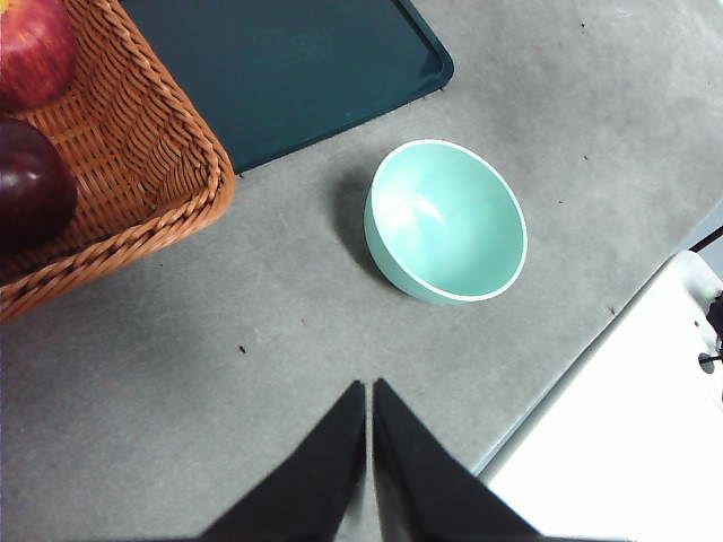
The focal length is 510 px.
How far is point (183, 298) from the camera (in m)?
0.311
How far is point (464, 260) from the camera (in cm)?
39.3
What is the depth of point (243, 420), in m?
0.300
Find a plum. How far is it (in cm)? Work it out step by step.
Pixel: (28, 186)
Opposite edges: (38, 130), (38, 245)
Size in pixels = 245 - 130 = 115 px
Physical size ≈ 5.7 cm
Depth = focal length * physical size / size in pixels = 510 * 5.7 / 115 = 25.3 cm
